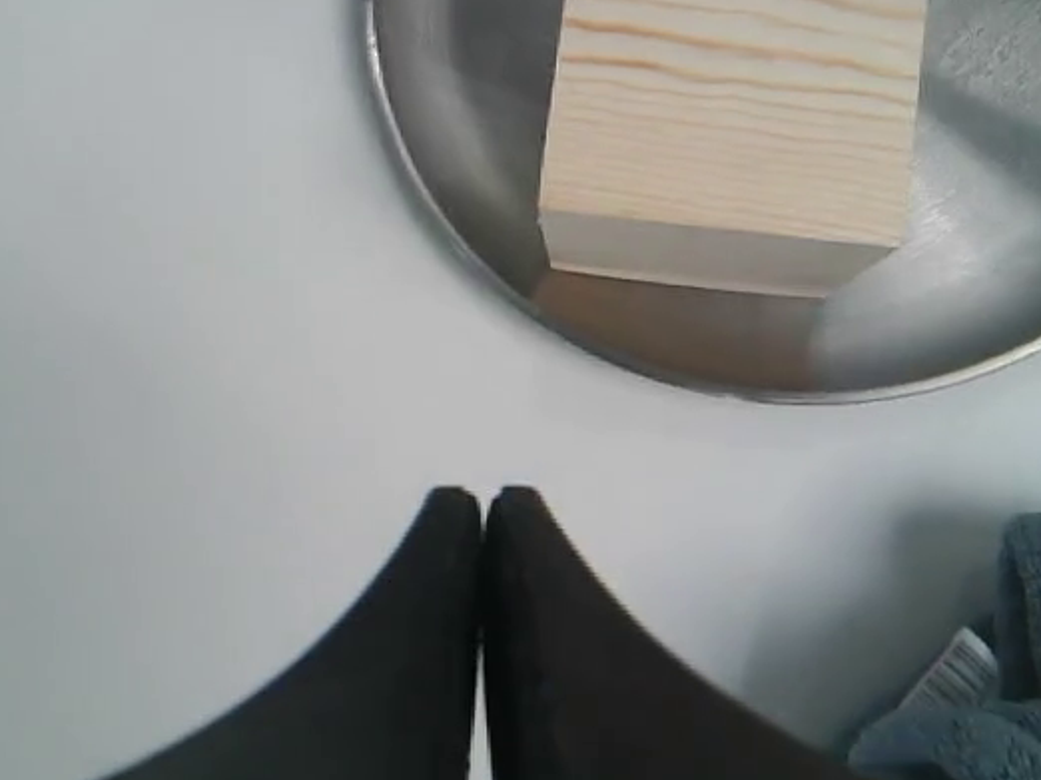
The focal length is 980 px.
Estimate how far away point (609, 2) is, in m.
0.227
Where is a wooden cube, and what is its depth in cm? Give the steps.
Position in the image: (734, 104)
Opposite edges: (557, 74), (915, 108)
Size in the image = √((915 - 557)² + (108 - 74)²) = 360 px
Real size ≈ 7.8 cm
Depth = focal length × real size / size in the image = 980 × 7.8 / 360 = 21.2 cm
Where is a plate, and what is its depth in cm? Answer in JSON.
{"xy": [1000, 270], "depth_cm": 28.2}
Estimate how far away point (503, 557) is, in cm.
9.7
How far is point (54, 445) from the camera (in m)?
0.314
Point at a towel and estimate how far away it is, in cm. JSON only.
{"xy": [1022, 759], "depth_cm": 19.6}
